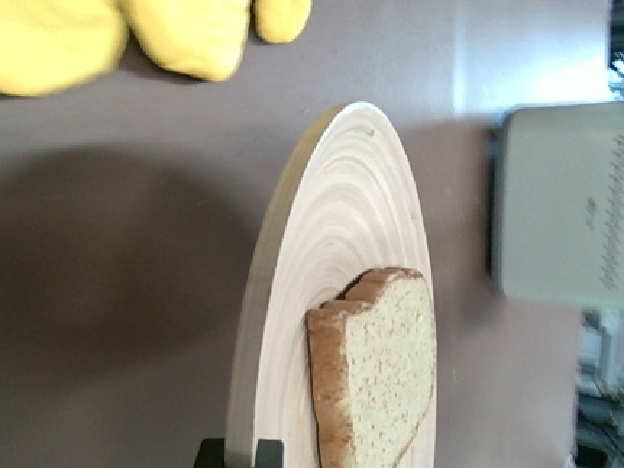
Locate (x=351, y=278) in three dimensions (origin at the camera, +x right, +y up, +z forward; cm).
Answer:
(2.0, -2.4, 29.2)

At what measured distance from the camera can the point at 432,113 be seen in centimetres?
58.3

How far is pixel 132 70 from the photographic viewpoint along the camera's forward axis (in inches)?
11.32

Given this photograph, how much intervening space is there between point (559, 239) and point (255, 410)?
629 millimetres

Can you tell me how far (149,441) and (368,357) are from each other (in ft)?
0.46

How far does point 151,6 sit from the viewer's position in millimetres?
267

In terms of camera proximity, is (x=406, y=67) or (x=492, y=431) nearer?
(x=406, y=67)

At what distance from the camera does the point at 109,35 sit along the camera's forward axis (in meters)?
0.26

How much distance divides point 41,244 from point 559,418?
1.26 metres

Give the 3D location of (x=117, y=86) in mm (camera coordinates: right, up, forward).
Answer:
(-97, 74, 281)

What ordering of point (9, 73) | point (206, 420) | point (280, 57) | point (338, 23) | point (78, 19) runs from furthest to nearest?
point (338, 23) → point (280, 57) → point (206, 420) → point (78, 19) → point (9, 73)

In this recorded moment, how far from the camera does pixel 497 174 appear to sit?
726mm

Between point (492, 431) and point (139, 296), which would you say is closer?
point (139, 296)

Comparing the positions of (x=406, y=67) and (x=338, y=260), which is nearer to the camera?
(x=338, y=260)

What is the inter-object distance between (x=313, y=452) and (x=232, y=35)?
0.727 ft

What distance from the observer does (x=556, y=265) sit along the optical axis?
698 mm

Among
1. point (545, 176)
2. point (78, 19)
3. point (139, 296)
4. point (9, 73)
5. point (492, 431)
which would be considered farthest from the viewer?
point (492, 431)

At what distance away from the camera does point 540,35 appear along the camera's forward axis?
869mm

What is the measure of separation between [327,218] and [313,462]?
0.11 meters

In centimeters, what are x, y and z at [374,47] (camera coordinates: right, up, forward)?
(5.1, 15.4, 48.3)

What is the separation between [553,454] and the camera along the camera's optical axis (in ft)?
3.99

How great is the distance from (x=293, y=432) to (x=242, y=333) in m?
0.10

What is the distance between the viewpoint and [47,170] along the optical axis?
251 millimetres
